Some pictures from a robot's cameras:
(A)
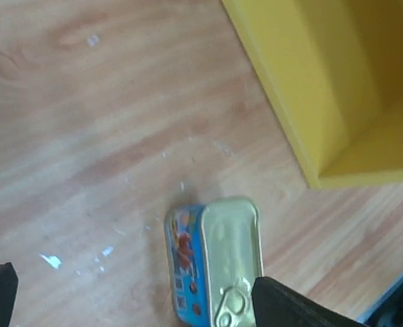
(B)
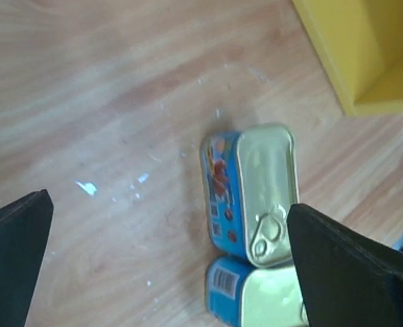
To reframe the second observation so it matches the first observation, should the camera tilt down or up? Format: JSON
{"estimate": "up"}
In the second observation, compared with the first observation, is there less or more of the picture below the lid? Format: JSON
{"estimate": "more"}
